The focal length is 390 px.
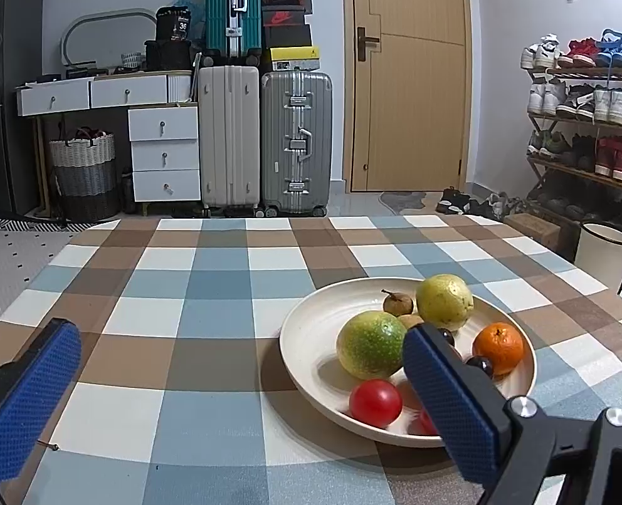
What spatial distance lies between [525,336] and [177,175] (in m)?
1.801

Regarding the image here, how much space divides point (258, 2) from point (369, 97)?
0.981m

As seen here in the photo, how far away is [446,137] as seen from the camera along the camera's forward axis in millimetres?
2536

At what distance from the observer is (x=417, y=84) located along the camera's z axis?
7.701 feet

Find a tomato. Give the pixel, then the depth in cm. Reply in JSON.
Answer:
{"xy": [375, 402], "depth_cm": 21.3}

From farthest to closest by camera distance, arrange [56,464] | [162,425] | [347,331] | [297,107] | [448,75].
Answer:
[448,75] → [297,107] → [347,331] → [162,425] → [56,464]

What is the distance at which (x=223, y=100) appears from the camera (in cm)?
169.0

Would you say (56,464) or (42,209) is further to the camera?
(42,209)

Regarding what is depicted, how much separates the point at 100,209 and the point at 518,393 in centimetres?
199.6

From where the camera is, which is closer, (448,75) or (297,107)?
(297,107)

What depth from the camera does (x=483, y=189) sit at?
252.3 centimetres

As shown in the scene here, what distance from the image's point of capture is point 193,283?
0.387m

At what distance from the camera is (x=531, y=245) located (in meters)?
0.540

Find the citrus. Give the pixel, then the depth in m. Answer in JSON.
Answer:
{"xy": [371, 344], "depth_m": 0.245}

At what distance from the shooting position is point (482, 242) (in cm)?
54.3

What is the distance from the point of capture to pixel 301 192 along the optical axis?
192.1cm

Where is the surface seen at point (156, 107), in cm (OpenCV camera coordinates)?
(-72.7, -69.2, 164.3)

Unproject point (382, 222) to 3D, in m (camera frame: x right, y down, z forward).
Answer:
(0.115, -0.047, 0.611)

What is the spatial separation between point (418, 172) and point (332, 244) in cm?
227.6
